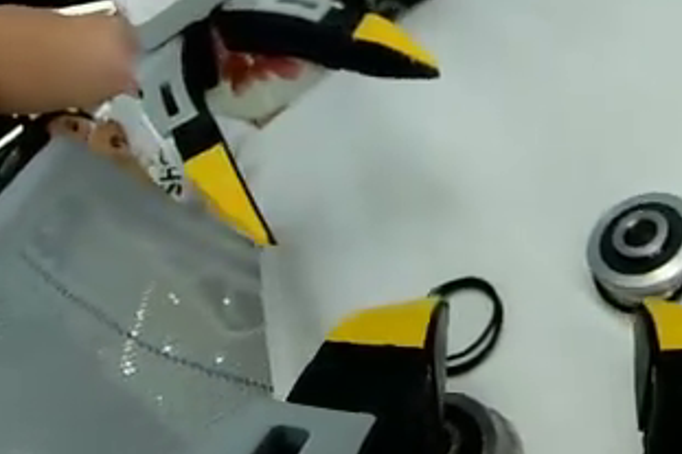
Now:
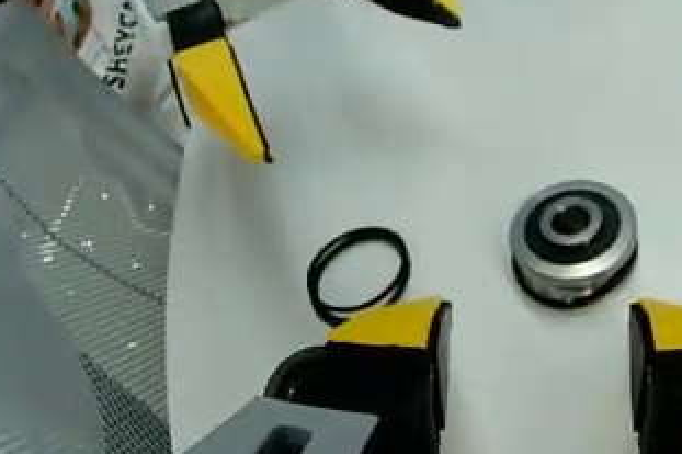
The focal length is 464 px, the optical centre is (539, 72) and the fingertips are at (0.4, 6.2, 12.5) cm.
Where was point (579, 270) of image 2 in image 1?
[656, 276]
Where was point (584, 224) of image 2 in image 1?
[653, 234]
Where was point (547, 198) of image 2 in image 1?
[615, 217]
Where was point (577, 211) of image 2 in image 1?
[645, 224]
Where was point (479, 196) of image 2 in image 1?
[545, 228]
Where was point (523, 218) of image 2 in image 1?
[596, 239]
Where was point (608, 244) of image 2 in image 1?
[677, 248]
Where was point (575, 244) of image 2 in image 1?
[648, 254]
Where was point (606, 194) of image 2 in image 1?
[668, 202]
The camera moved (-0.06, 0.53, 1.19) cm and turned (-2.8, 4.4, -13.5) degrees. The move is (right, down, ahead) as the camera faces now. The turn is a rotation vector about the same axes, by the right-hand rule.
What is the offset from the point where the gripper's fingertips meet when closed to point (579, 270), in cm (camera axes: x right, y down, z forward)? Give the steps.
Same point in image 1: (656, 276)
Lens distortion: too large to triangulate
Depth by eye ≈ 13.0 cm
Right of the camera ≈ 1.2 cm
Down from the camera ≈ 5.9 cm
From the fingertips = (right, down, depth) − fingertips = (1.2, 5.9, 13.0) − (0.4, 6.2, 12.5) = (0.8, -0.3, 0.5) cm
Would the fingertips close on that exact spot? yes
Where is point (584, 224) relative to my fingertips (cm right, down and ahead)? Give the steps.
Same point in image 1: (653, 234)
Lens distortion: small
Corrected for the turn = (653, 234) rotated by (2.8, -4.4, 13.5) degrees = (578, 225)
Shift in x = 578 − 584 = -6 px, too small to triangulate
Depth by eye ≈ 14.4 cm
Right of the camera ≈ 1.4 cm
Down from the camera ≈ 4.9 cm
From the fingertips = (right, down, depth) − fingertips = (1.4, 4.9, 14.4) − (0.4, 6.2, 12.5) = (1.0, -1.3, 1.9) cm
Would the fingertips close on that exact spot? no
